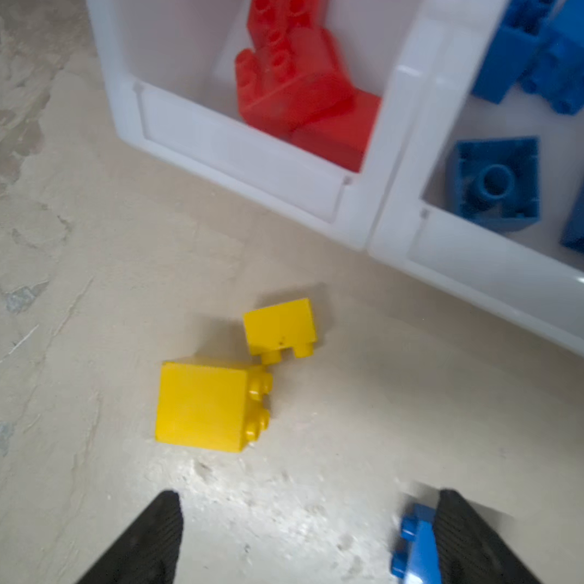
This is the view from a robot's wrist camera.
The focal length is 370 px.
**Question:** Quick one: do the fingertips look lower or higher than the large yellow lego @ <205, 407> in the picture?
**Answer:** Lower.

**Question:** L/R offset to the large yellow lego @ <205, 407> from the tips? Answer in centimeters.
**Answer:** Left by 4.1 centimeters.

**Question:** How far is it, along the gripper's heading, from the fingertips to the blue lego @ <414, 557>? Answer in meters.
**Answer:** About 0.032 meters.

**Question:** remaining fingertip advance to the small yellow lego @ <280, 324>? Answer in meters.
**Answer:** About 0.084 meters.

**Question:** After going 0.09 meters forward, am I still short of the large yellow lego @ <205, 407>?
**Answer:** No.

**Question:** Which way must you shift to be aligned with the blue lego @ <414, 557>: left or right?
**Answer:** Right.

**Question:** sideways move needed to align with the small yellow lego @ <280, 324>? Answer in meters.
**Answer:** Left by 0.010 meters.

